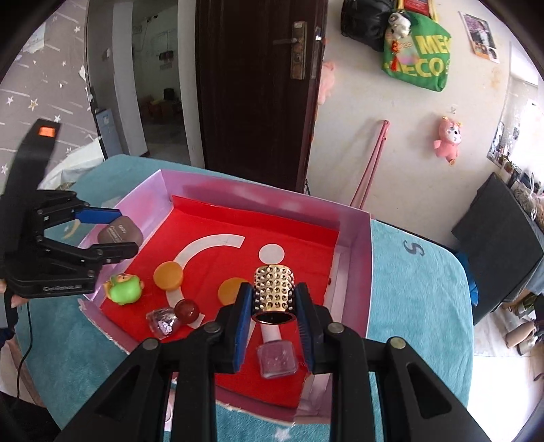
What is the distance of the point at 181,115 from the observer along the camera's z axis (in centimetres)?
312.2

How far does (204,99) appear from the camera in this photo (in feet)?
3.340

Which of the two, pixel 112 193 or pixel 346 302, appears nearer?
pixel 346 302

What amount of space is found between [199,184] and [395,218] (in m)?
1.305

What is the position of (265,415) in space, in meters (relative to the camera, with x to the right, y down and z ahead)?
(-0.006, 0.135, 0.114)

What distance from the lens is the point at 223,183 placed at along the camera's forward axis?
0.859 ft

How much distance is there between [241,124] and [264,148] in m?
0.185

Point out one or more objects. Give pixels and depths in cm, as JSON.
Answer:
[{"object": "studded cap", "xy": [273, 292], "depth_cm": 11.3}, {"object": "nail polish bottle", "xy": [274, 353], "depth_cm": 16.2}]

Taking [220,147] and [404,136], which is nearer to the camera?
[404,136]

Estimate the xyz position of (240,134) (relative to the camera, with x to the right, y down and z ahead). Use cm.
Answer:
(-17.0, -54.6, 101.6)

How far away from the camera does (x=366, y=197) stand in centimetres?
119.3

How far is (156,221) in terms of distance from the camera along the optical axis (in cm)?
29.4

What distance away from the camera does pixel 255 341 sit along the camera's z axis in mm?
188

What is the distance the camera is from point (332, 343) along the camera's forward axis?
0.226 ft

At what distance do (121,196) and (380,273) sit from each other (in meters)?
0.482

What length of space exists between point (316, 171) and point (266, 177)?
345 mm

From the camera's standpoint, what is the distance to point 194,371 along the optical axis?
5.1 centimetres

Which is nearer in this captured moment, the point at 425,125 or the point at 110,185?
the point at 110,185
